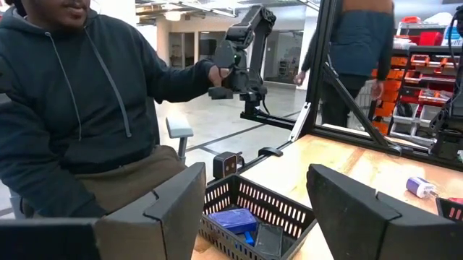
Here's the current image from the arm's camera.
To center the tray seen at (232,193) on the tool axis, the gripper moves 10 mm left and 177 mm down.
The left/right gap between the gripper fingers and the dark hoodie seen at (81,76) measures 289 mm left.
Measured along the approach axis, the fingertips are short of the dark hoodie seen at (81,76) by 341 mm.
